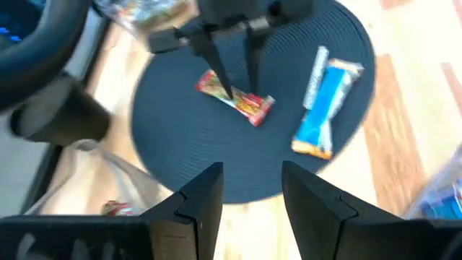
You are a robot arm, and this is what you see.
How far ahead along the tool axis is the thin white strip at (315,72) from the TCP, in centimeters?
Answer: approximately 22.7 centimeters
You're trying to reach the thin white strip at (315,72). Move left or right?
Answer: right
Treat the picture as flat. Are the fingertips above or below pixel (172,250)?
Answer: above
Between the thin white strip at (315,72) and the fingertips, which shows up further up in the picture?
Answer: the thin white strip at (315,72)
